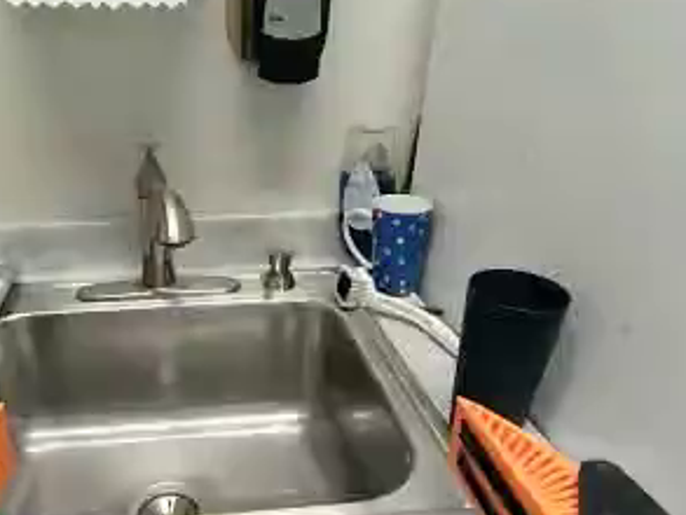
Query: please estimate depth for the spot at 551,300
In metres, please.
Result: Roughly 0.589 metres from the viewpoint.
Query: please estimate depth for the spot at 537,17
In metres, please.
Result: Roughly 0.643 metres from the viewpoint.
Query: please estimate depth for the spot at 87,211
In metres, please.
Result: Roughly 0.879 metres from the viewpoint.
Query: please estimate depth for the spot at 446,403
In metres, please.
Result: Roughly 0.673 metres from the viewpoint.
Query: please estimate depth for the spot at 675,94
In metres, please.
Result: Roughly 0.486 metres from the viewpoint.
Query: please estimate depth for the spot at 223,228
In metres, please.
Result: Roughly 0.941 metres from the viewpoint.
